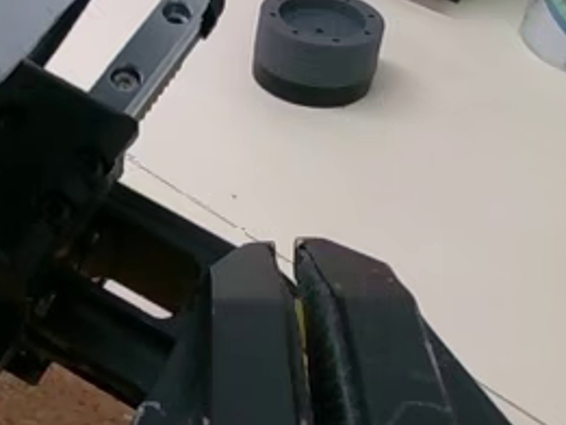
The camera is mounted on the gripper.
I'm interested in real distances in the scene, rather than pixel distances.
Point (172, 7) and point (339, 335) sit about 4.6 inches from each other.
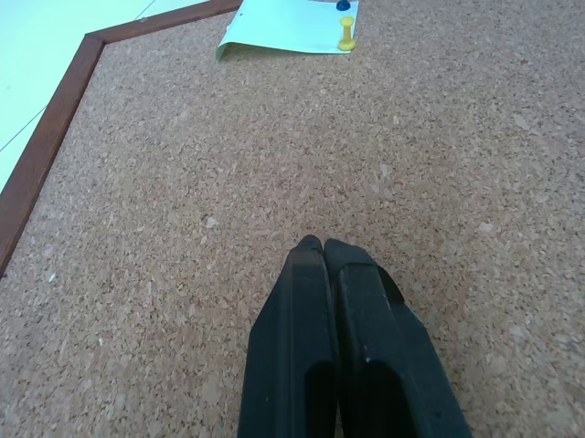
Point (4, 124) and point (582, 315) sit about 11.4 inches from each other.
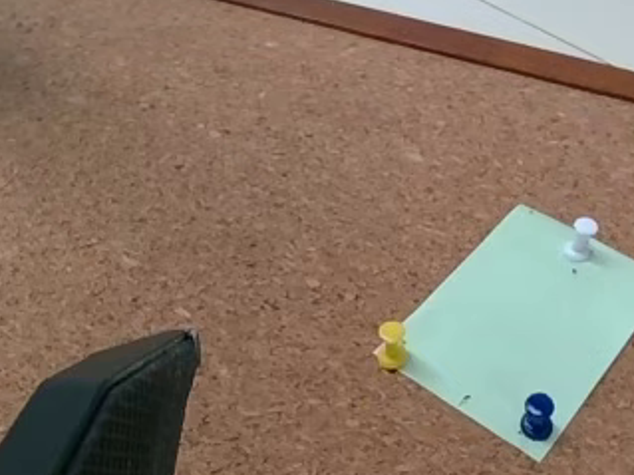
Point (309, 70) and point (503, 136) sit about 3.1 inches from each other.
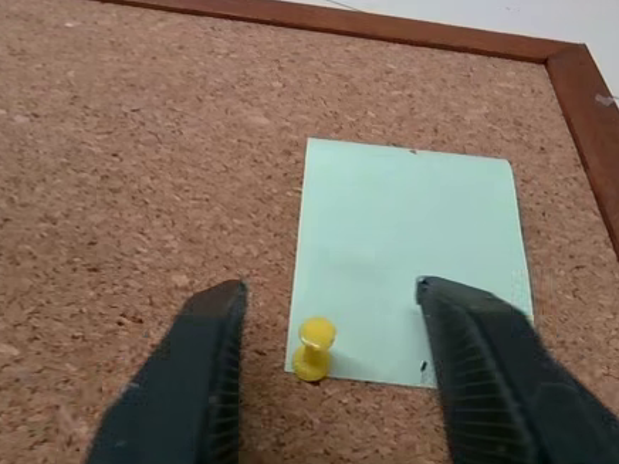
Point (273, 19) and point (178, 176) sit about 3.8 inches from each other.
